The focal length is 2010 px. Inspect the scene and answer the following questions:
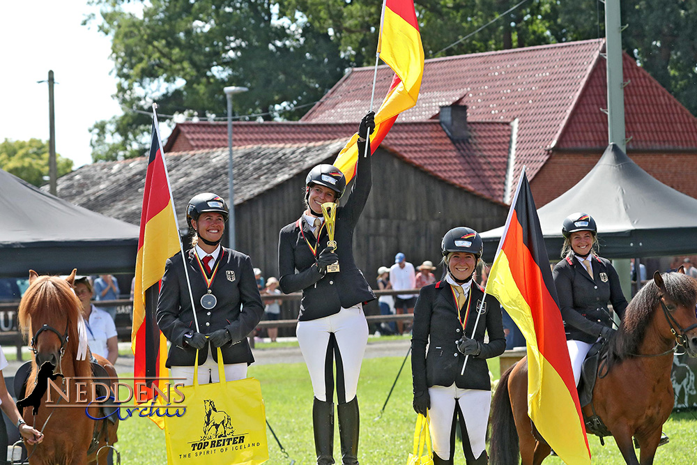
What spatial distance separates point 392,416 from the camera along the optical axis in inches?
1069

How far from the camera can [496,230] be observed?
89.0ft

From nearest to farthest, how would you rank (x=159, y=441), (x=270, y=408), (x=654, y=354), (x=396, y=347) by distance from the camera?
(x=654, y=354) → (x=159, y=441) → (x=270, y=408) → (x=396, y=347)

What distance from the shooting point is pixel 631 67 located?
77.1m

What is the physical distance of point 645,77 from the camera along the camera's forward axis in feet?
255

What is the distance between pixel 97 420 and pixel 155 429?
12.4 m

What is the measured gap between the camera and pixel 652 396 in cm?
1622

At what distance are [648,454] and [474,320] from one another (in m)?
2.91

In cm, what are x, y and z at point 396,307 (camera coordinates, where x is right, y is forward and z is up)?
(120, 5047, -188)

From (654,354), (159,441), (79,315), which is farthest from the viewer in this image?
(159,441)

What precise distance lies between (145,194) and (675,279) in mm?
4334

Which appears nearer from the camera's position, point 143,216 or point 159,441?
point 143,216

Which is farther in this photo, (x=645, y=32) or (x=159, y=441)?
(x=645, y=32)

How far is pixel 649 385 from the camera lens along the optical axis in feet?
53.3

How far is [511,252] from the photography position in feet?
49.9

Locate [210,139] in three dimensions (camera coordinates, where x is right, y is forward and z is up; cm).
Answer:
(-551, 7987, 369)

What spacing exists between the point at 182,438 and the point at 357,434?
4.90 feet

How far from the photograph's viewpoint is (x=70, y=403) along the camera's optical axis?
13.7 m

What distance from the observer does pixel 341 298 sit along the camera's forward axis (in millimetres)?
14000

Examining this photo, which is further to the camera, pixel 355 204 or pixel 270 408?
pixel 270 408

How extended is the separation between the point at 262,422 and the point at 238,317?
2.62 feet

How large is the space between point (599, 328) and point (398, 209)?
165 feet

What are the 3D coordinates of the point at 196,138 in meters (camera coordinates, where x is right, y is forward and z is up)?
(-6.01, 79.19, 3.71)
